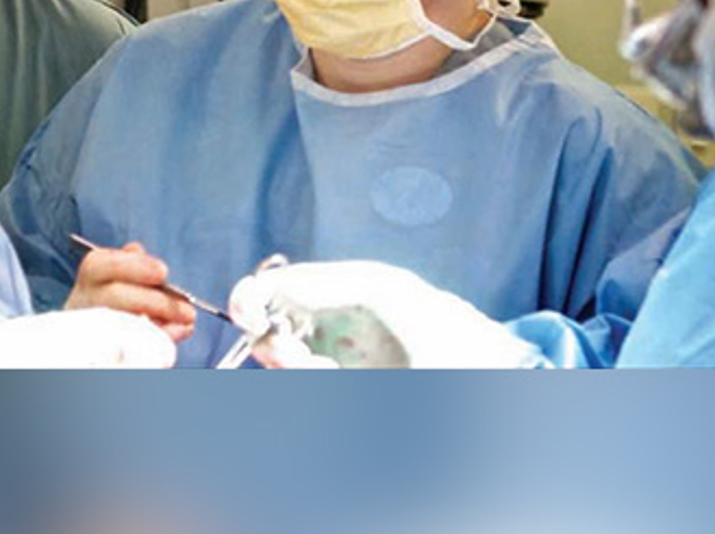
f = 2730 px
For the log: distance between the surgical glove at [366, 320] and the surgeon wearing patterned cap at [370, 68]?
A: 2.07 meters
B: 0.23 meters
C: 0.99 meters
D: 0.47 meters
Answer: B
What's the depth to the surgeon wearing patterned cap at [370, 68]?
A: 2.44 meters
B: 0.61 meters
C: 1.22 meters
Answer: A
Camera-to-surgical glove at [366, 320] range?
A: 2.39 meters
B: 0.62 meters
C: 1.52 meters
D: 0.97 meters
Answer: A
i need the depth for the spot at pixel [631, 179]
A: 9.91 meters
B: 2.39 meters
C: 4.87 meters
Answer: B
What distance separates the spot at pixel [274, 300] from the camera?
A: 2.41 meters
B: 1.15 meters
Answer: A
Tell me the distance from the viewpoint to the spot at pixel [370, 348].
A: 2.39 meters
B: 6.11 meters
C: 3.82 meters
Answer: A
